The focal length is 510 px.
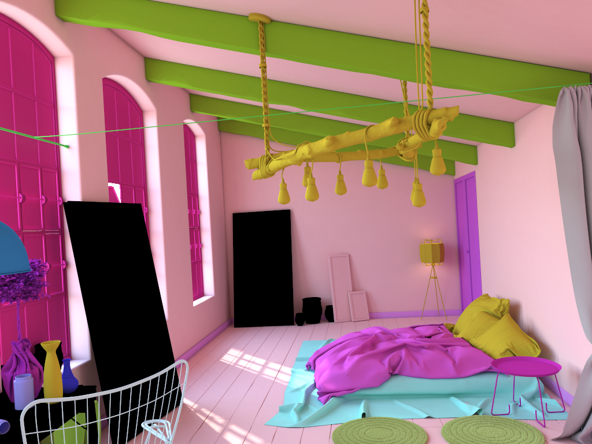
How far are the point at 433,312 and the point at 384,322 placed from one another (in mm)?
1071

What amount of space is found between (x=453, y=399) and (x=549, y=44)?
3392 millimetres

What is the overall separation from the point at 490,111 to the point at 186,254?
4661mm

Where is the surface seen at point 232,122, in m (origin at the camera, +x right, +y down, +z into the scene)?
(-1.24, -2.07, 10.07)

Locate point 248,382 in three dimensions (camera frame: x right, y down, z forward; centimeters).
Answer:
(-58, 187, 621)

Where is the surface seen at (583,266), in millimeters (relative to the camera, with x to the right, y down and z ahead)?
(2171, 290, 3877)

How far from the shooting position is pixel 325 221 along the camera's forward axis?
10.0m

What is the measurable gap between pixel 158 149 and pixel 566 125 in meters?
4.93

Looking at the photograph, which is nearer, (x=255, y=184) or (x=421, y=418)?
(x=421, y=418)

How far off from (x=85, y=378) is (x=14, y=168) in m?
1.98

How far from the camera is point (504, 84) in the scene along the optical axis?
13.6 feet

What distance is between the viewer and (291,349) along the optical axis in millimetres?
7768

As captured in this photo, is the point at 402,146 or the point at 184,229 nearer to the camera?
the point at 402,146

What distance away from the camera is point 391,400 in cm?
529

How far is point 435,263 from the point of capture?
9461 millimetres

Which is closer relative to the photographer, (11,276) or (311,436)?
(11,276)

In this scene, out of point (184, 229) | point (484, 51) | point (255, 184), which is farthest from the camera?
point (255, 184)

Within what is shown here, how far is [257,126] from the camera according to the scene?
1001 centimetres

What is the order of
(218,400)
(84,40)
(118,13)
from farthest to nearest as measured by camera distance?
(218,400) > (84,40) > (118,13)

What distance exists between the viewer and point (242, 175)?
1019 cm

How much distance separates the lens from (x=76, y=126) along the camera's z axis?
4852 millimetres

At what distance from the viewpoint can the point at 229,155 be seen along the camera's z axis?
33.5 feet

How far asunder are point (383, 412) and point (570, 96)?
3230mm
